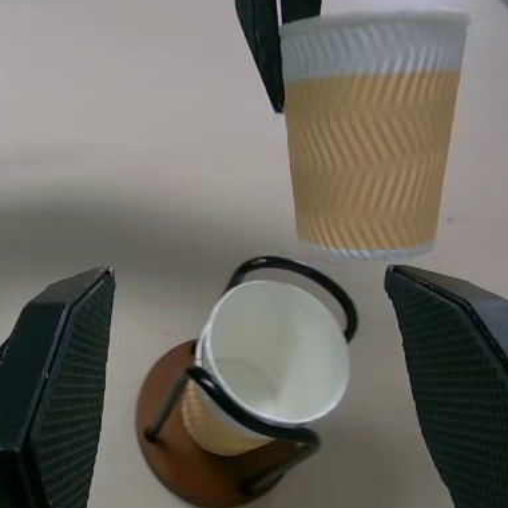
Ignore everything else; how wide is the cup seen at <372, 78>? [centimetres] Round it.
Answer:
6 centimeters, roughly.
